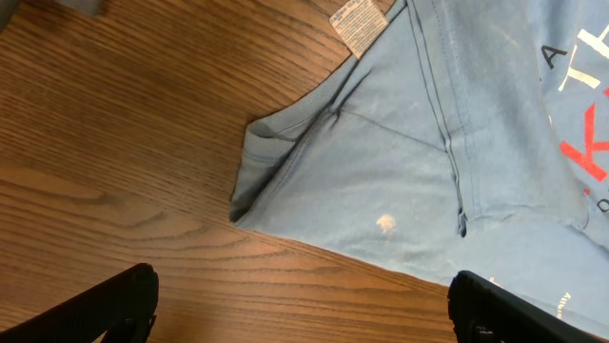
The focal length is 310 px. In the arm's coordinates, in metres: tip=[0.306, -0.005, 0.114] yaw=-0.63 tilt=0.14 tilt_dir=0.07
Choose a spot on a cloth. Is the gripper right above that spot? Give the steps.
Cloth: pixel (425, 170)
Where the gripper would land: (285, 159)
Gap right in the picture ~ 0.100 m
Gap up in the picture ~ -0.010 m
Picture right, in the arm's axes = (cos(yaw), sin(yaw)) = (cos(-0.63), sin(-0.63)) = (0.808, -0.589)
Picture up, in the arm's axes = (-sin(yaw), cos(yaw)) = (0.589, 0.808)
Move = gap right * picture right + gap up * picture up = 0.100 * (0.808, -0.589) + (-0.010) * (0.589, 0.808) = (0.075, -0.067) m
New position = tip + move = (0.306, -0.005) + (0.075, -0.067) = (0.381, -0.072) m
Length of the move = sqrt(0.075**2 + (-0.067)**2) = 0.101 m
Lined up (within 0.02 m)? 0.101 >= 0.02, so no
